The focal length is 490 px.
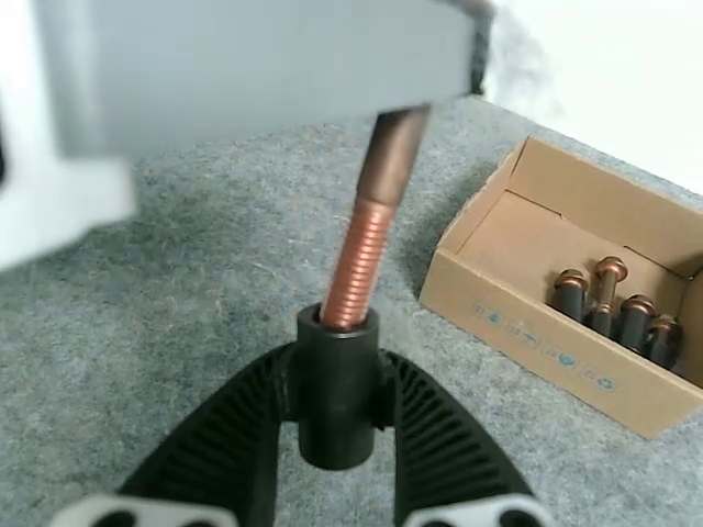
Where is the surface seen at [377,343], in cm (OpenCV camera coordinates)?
(0.3, 1.8, 11.4)

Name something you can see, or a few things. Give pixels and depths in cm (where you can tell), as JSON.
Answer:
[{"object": "box", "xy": [570, 320]}, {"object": "black sleeve", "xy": [335, 383], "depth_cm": 11.0}]

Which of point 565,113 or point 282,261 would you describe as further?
point 565,113

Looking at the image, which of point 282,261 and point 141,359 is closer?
point 141,359

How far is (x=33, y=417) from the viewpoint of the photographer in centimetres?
24.1

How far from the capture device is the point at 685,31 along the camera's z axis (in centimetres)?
38.2

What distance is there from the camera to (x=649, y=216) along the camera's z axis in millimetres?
354

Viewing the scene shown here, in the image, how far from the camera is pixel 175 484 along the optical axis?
79 mm

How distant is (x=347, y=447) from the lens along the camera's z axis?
0.12 metres

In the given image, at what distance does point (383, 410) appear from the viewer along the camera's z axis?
11.7 centimetres

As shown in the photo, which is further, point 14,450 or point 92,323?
point 92,323

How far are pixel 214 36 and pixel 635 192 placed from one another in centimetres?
36.0

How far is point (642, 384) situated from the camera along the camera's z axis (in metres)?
0.26

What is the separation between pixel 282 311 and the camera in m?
0.30

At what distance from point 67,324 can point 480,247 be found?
0.876 feet

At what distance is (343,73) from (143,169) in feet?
1.11

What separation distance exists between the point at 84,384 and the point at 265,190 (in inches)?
6.98

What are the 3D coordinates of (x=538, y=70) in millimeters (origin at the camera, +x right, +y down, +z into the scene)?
(161, -178, 460)
